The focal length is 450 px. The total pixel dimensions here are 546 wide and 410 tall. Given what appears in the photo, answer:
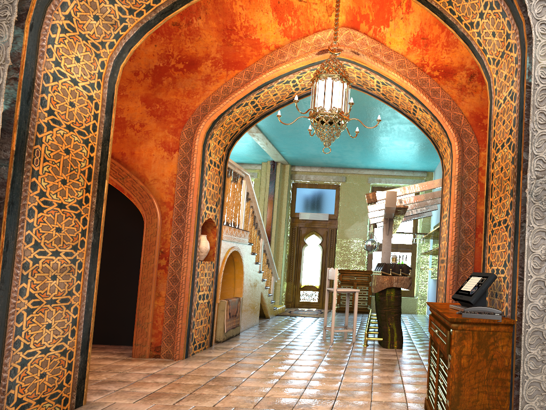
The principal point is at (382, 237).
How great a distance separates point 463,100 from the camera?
21.3 feet

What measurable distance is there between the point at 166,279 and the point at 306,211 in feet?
26.9

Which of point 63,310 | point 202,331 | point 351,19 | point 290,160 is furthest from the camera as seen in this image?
point 290,160

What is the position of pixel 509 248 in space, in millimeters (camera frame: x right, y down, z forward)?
(948, 81, 3387)

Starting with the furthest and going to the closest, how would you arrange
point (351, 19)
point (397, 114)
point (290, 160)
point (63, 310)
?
1. point (290, 160)
2. point (397, 114)
3. point (351, 19)
4. point (63, 310)

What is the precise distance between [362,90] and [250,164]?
7.63 m

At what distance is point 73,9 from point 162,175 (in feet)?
9.94

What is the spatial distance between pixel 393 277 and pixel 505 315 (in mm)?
4292

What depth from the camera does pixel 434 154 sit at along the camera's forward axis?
12061 millimetres

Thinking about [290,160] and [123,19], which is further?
[290,160]

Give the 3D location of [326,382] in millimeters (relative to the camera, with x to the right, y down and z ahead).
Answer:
(-631, 1693, 5314)

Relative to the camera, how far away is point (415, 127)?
9912mm

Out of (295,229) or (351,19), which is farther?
(295,229)

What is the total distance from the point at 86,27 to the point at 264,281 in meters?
7.25

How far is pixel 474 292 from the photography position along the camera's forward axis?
11.8 feet

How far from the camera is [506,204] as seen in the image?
353 centimetres

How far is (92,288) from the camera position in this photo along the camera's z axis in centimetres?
416

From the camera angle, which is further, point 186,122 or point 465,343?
point 186,122

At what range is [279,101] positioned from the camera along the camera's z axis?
7.33 meters

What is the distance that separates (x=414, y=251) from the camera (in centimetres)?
1421

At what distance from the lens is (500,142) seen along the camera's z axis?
383 centimetres

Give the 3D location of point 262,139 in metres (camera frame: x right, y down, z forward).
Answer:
(-3.00, -2.42, 11.16)

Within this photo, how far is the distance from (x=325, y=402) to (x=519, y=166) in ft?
9.61
